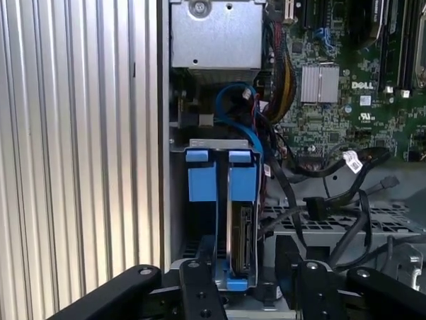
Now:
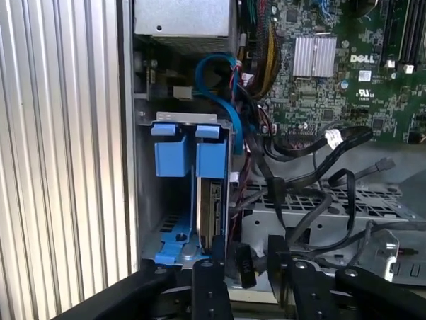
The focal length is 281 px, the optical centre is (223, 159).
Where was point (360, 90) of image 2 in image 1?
[362, 114]
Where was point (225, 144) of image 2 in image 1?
[256, 168]
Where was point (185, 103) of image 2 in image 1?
[203, 129]
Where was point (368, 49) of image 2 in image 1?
[367, 77]
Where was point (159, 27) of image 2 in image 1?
[195, 61]
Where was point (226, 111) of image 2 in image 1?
[247, 136]
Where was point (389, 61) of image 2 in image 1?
[388, 87]
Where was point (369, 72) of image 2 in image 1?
[369, 97]
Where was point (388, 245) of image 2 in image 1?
[411, 258]
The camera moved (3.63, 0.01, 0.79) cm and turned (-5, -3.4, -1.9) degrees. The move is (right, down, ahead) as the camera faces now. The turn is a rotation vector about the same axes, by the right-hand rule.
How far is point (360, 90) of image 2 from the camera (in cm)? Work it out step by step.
Match in image 1: (362, 114)
Lens distortion: small
With the camera's turn undone = (362, 114) rotated by (5, 3.4, 1.9) degrees = (388, 92)
Disparity in x = 388 - 360 = 28 px
Pixels from centre = 388 - 223 = 165 px
Depth = (focal length · move right - pixels from centre · move ahead) / disparity = (281 · 3.63 - 165 · 0.79) / 28 = (1020.03 - 130.35) / 28 = 889.68 / 28 = 31.8 cm
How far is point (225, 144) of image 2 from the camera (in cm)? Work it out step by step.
Match in image 1: (256, 168)
Lens distortion: small
With the camera's turn undone = (256, 168) rotated by (5, 3.4, 1.9) degrees = (273, 145)
Disparity in x = 273 - 225 = 48 px
Pixels from centre = 273 - 223 = 50 px
Depth = (focal length · move right - pixels from centre · move ahead) / disparity = (281 · 3.63 - 50 · 0.79) / 48 = (1020.03 - 39.5) / 48 = 980.53 / 48 = 20.4 cm
